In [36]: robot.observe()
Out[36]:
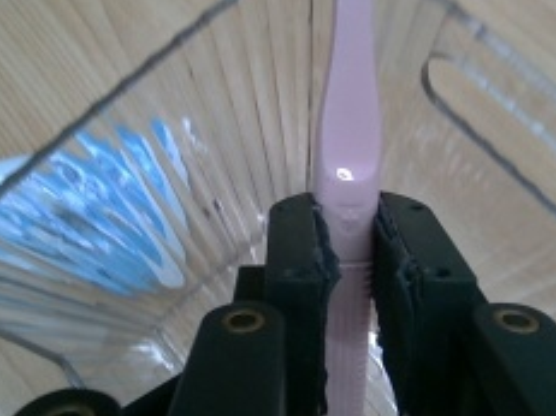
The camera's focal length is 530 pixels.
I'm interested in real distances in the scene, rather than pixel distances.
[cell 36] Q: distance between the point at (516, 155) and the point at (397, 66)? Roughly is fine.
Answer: 2 inches.
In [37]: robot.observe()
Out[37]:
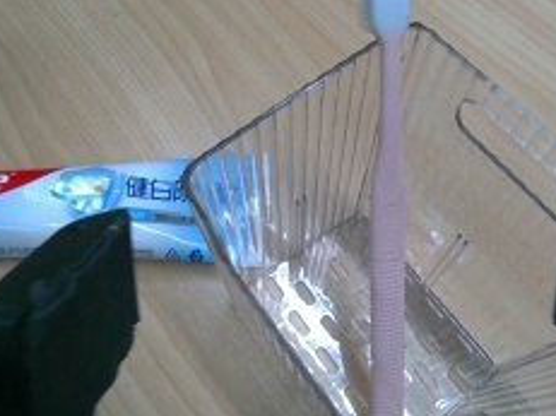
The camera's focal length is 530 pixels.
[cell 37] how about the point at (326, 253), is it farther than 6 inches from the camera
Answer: Yes.
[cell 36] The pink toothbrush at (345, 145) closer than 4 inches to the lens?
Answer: Yes.
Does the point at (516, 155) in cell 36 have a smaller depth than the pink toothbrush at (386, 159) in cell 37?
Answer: No.
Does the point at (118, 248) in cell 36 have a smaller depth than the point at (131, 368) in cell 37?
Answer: Yes.
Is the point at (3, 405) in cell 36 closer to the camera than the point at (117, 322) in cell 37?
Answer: No.
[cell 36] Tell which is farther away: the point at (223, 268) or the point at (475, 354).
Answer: The point at (223, 268).
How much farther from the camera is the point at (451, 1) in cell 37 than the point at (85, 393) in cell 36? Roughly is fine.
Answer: 11 inches.
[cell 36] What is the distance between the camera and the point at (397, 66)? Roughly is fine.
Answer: 8 inches.
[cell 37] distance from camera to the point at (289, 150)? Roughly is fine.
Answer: 7 inches.
